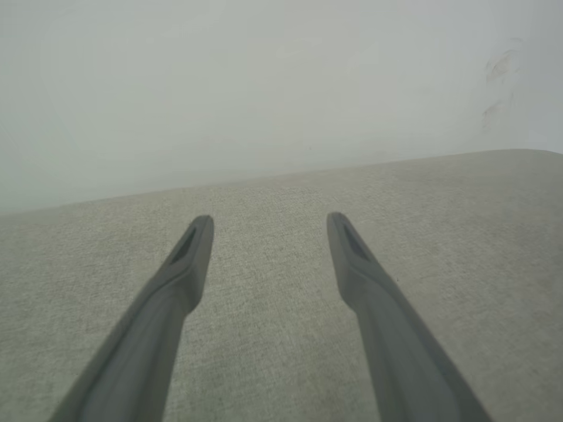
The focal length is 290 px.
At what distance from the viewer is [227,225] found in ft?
0.812

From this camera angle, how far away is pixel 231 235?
0.235m

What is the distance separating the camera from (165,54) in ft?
1.303

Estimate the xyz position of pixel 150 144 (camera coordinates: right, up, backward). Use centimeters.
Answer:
(-20.9, 10.7, -45.4)

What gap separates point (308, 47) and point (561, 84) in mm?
683

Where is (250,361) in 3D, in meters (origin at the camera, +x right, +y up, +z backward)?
(-0.016, -0.076, -0.146)

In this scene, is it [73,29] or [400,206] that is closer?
[400,206]

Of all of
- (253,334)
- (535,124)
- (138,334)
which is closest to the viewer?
(138,334)

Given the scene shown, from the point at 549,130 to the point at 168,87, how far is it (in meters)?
0.943

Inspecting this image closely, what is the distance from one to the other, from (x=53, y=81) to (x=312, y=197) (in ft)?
1.269

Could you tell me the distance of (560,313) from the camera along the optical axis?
16.9cm

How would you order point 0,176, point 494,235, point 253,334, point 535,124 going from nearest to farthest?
point 253,334 → point 494,235 → point 0,176 → point 535,124

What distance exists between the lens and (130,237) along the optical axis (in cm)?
23.4

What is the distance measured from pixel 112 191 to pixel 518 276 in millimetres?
530

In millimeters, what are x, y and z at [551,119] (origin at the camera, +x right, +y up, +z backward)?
(710, 239, -708)

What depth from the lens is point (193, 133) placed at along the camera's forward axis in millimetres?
464

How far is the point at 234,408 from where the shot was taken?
12.8 cm

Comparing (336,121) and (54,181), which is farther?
(336,121)

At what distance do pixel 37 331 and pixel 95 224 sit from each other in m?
0.117

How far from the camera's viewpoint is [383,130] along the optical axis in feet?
1.872

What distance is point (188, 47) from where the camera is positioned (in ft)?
1.314

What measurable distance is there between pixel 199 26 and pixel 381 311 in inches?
17.84

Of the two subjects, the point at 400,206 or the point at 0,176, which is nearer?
the point at 400,206
